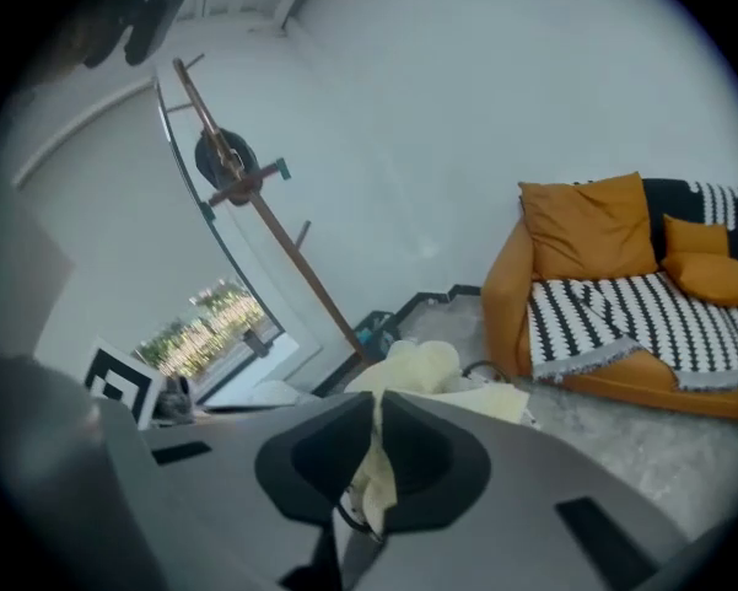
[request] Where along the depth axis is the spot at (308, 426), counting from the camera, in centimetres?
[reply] Close to 6.1 cm.
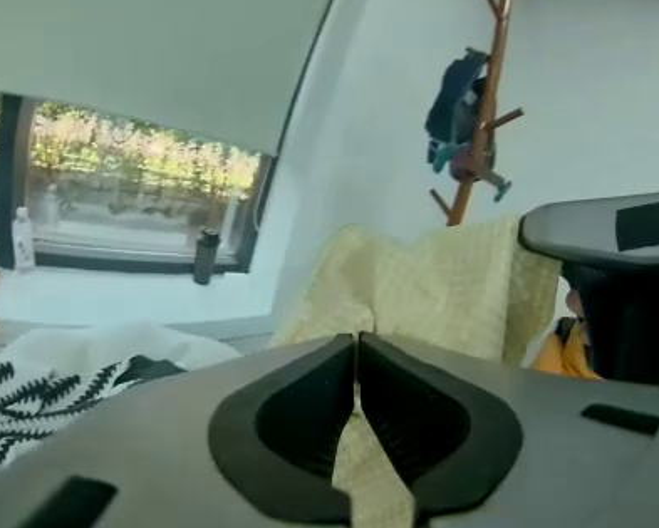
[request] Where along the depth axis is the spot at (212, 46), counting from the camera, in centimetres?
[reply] Close to 52.6 cm.
